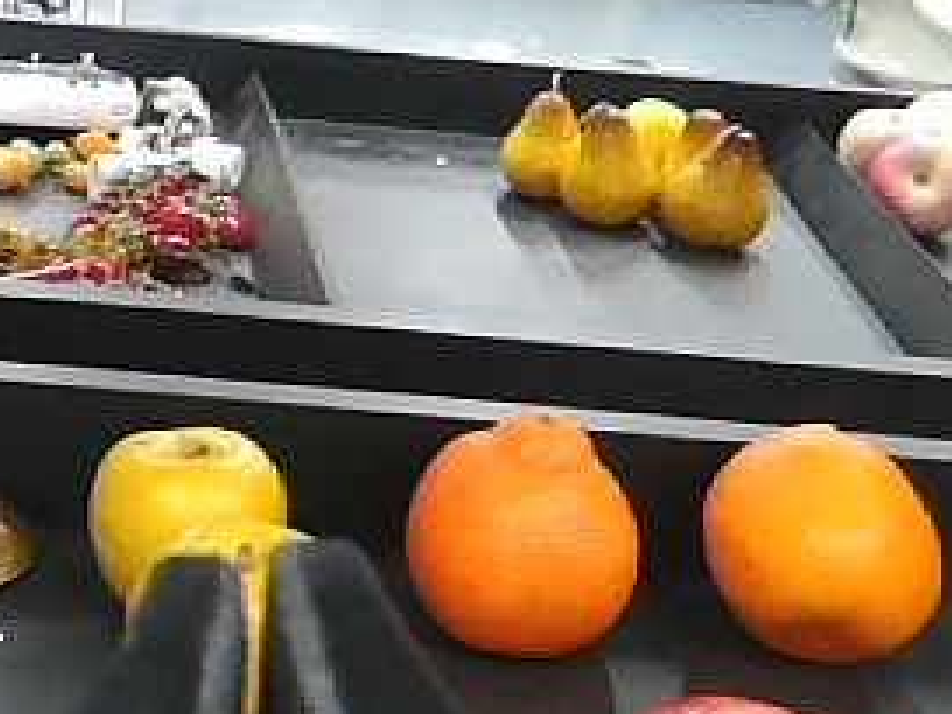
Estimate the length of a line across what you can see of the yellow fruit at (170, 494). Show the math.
Real size ≈ 8.5 cm
Endpoints: (89, 534), (262, 451)
Size in the image = √((262 − 89)² + (534 − 451)²) = 192 px
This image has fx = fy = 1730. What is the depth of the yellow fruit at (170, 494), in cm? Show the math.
Distance = focal length × real size ÷ size in the image = 1730 × 8.5 ÷ 192 = 76.6 cm
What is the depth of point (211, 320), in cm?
91.2
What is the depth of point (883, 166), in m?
1.495
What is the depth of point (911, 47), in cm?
278.0
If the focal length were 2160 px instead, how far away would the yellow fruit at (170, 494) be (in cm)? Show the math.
Distance = focal length × real size ÷ size in the image = 2160 × 8.5 ÷ 192 = 95.6 cm
